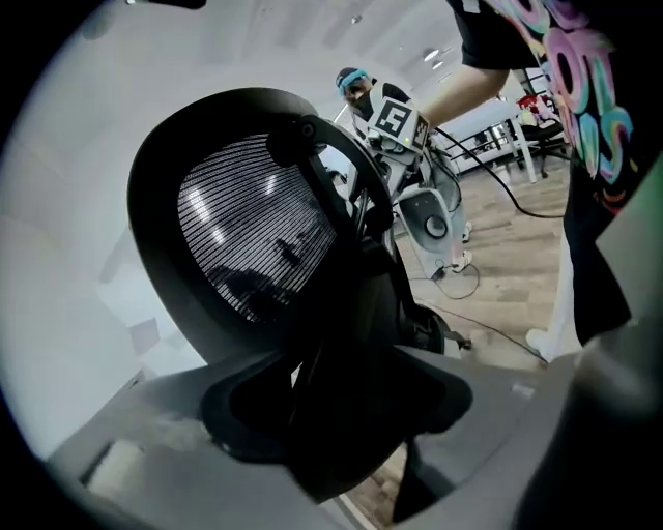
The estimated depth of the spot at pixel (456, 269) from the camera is 103.9 cm.
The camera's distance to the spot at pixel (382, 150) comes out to 24.0 cm.
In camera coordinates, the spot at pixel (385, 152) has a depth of 23.9 cm.
